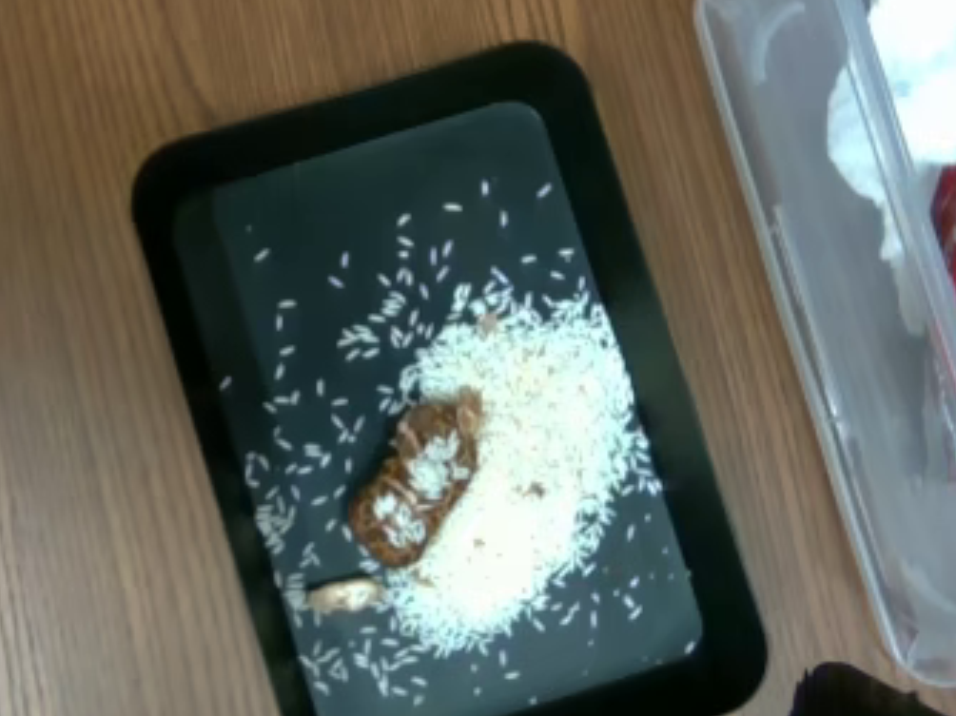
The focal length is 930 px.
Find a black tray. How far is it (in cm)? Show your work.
Position in the image: (466, 144)
Edge pixels: (219, 500), (675, 362)
Span in pixels = sqrt((675 - 219)^2 + (500 - 362)^2) = 476 px
Physical span: about 19.8 cm
Depth = focal length * physical span / span in pixels = 930 * 19.8 / 476 = 38.7 cm
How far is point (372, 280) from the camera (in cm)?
39.5
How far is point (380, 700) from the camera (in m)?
0.387
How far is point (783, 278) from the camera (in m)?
0.398
